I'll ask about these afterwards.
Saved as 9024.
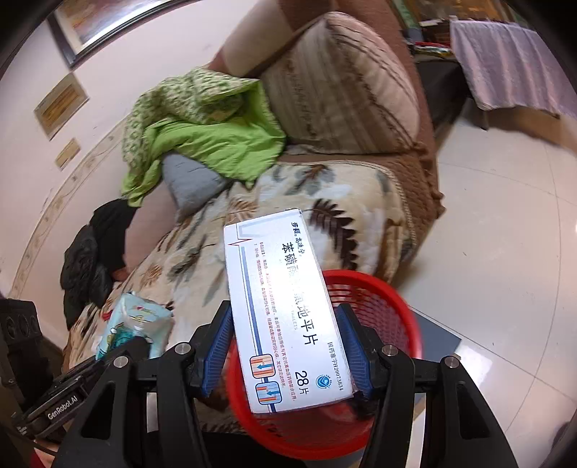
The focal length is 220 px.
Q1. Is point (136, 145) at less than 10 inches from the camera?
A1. No

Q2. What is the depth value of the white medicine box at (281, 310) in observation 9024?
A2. 4.1 inches

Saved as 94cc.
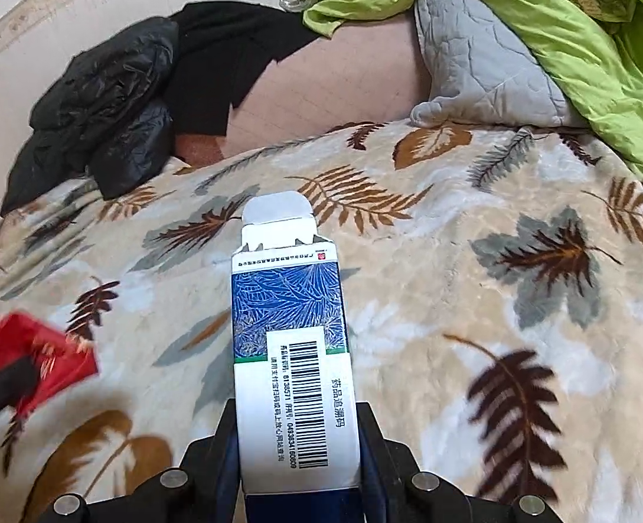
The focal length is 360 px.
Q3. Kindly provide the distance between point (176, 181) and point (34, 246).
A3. 10.7 inches

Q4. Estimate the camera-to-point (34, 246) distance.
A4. 18.6 inches

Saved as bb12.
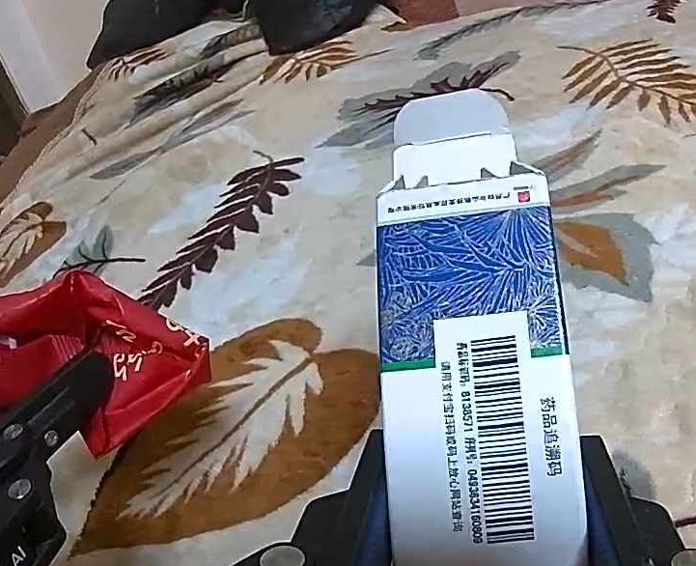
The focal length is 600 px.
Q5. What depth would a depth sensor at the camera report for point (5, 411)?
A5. 6.5 inches

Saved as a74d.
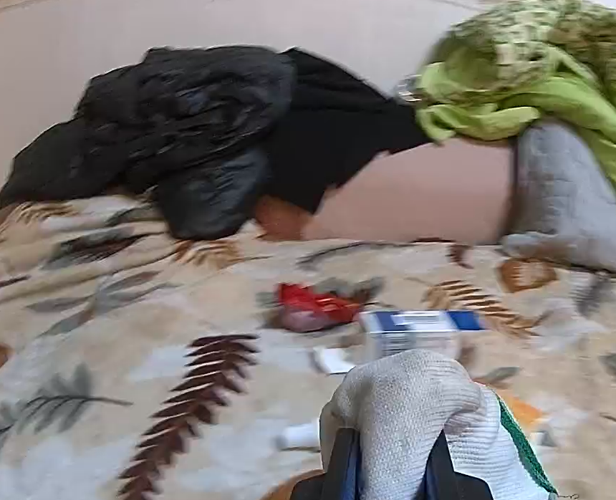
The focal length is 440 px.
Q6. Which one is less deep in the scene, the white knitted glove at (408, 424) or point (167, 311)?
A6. The white knitted glove at (408, 424)

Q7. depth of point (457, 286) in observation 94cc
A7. 10.2 inches

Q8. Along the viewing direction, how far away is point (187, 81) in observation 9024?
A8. 26.6 inches

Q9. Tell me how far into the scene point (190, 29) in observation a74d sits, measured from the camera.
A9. 33.8 inches

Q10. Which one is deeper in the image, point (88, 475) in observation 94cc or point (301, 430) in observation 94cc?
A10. Point (88, 475) in observation 94cc

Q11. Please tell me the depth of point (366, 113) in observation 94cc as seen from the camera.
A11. 24.3 inches

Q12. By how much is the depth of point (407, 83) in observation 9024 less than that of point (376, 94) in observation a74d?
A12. 21.8 inches

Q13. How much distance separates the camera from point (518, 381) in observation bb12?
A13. 3.9 inches

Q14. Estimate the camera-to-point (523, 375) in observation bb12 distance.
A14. 3.9 inches

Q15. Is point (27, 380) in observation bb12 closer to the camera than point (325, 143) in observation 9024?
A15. Yes

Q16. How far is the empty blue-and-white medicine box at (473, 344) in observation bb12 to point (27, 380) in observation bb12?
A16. 5.8 inches

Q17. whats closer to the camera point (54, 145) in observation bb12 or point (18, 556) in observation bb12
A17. Point (18, 556) in observation bb12

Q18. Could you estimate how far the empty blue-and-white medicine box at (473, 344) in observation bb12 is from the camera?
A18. 4.1 inches

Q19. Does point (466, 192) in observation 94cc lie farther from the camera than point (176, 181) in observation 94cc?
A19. No

